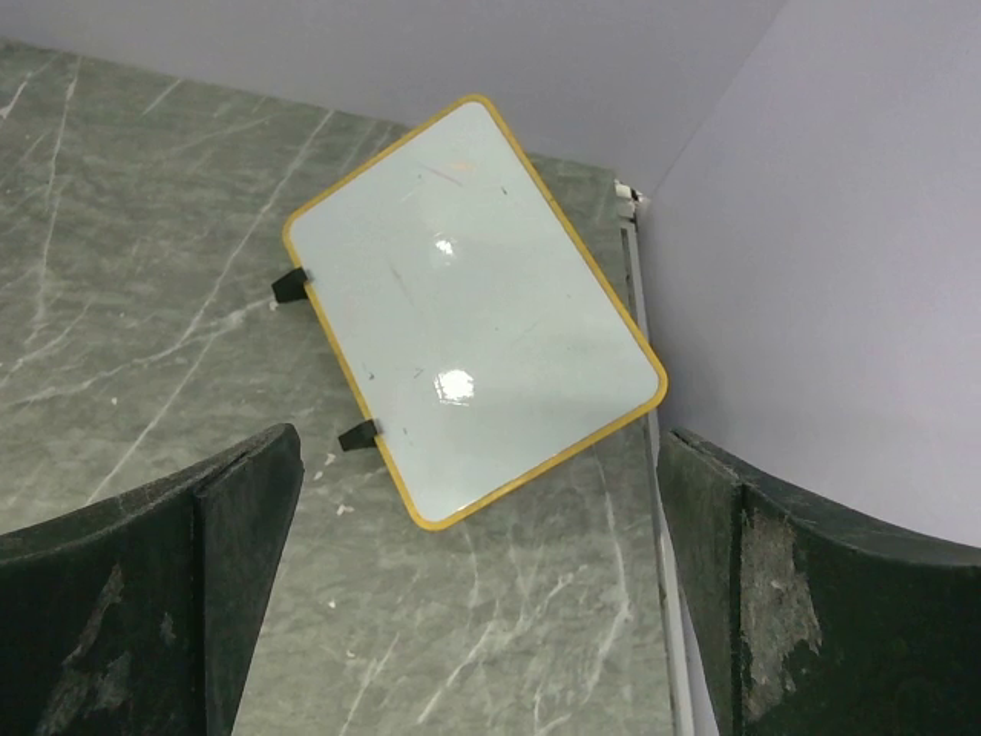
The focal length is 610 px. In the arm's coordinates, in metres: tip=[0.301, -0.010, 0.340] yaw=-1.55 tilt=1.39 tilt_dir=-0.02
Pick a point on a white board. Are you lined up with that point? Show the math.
White board: at (485, 341)
Where the gripper would land if lowered straight down: (384, 600)
Error right in the image: about 0.052 m
Error up in the image: about 0.176 m
Image right, in the arm's axes = (cos(yaw), sin(yaw)) = (cos(-1.55), sin(-1.55)) = (0.021, -1.000)
Image up, in the arm's axes = (-sin(yaw), cos(yaw)) = (1.000, 0.021)
Move = error right * image right + error up * image up = 0.052 * (0.021, -1.000) + 0.176 * (1.000, 0.021) = (0.177, -0.048) m
New position = tip + move = (0.301, -0.010) + (0.177, -0.048) = (0.478, -0.058) m
Length of the move = sqrt(0.177^2 + (-0.048)^2) = 0.183 m
Lined up (within 0.02 m)? 0.183 >= 0.02, so no
